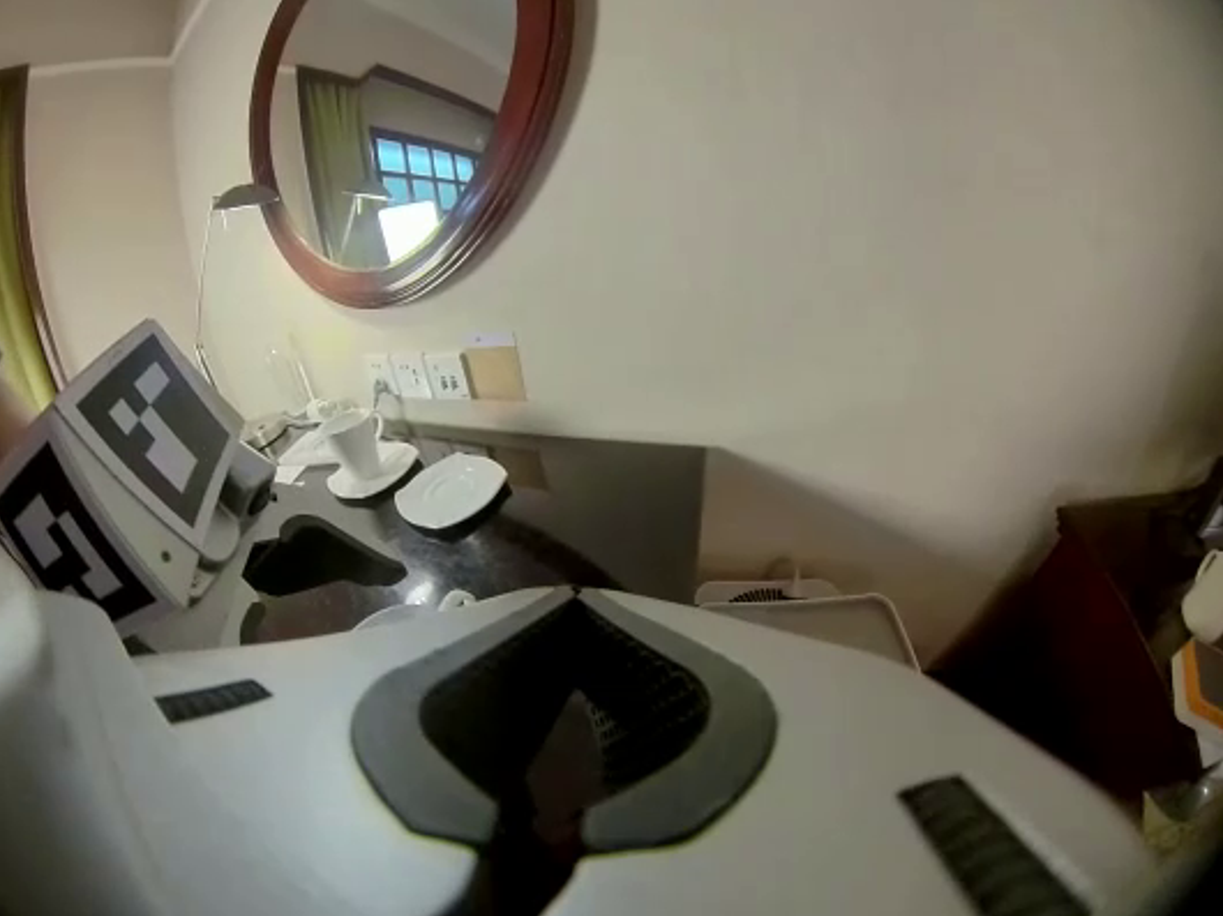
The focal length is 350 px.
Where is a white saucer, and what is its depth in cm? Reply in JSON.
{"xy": [458, 485], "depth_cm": 45.5}
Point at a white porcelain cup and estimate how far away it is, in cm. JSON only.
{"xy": [354, 432], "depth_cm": 44.8}
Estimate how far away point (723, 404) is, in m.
0.447
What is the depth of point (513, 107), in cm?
34.5
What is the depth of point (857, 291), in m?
0.325
